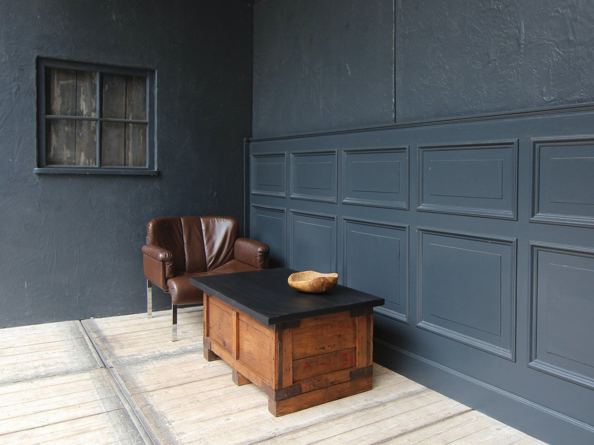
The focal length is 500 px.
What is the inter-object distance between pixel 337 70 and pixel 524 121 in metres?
1.71

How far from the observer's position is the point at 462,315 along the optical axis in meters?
2.74

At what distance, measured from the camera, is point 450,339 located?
110 inches

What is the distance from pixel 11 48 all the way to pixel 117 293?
210 cm

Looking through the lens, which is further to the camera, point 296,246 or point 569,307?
point 296,246

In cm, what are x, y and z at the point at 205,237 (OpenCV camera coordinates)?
(-80, 13, 440)

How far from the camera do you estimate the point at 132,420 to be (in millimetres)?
2501

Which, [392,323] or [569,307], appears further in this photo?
[392,323]

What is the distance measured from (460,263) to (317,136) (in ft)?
5.25

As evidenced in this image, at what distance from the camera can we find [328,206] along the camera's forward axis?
3762 mm

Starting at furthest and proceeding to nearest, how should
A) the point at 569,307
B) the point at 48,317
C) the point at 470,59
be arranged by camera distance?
the point at 48,317, the point at 470,59, the point at 569,307

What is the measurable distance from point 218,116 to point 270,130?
52 cm

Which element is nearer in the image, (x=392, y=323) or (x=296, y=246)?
(x=392, y=323)

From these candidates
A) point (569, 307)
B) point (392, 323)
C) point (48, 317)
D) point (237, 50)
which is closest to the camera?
point (569, 307)

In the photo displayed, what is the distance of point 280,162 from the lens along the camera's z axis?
441cm

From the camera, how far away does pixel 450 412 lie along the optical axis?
2605mm

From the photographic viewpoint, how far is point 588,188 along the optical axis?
2.16 m

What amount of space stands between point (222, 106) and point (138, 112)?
2.57 feet

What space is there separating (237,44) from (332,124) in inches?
64.0

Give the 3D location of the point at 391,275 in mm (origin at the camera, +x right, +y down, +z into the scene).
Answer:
(602, 334, 3197)

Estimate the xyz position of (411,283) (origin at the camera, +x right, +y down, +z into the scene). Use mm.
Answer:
(696, 370, 3052)

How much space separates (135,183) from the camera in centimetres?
440

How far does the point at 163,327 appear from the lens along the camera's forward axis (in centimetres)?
408
